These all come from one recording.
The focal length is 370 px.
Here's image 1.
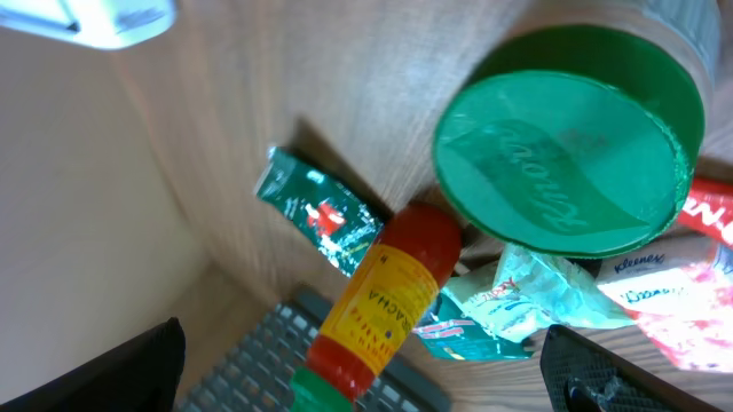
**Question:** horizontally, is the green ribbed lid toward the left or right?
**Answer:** right

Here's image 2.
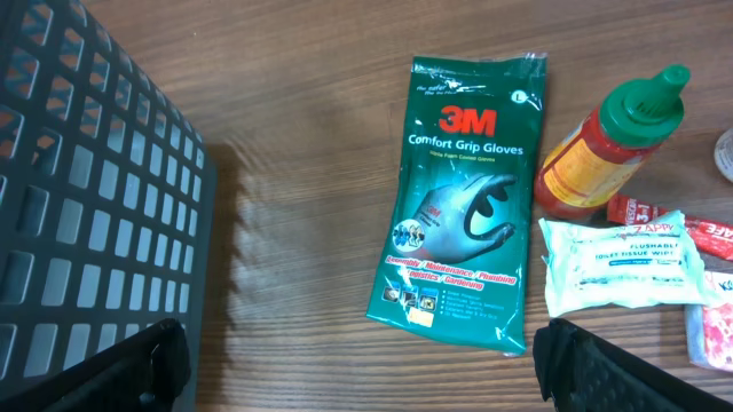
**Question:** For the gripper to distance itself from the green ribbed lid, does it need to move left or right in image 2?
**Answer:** left

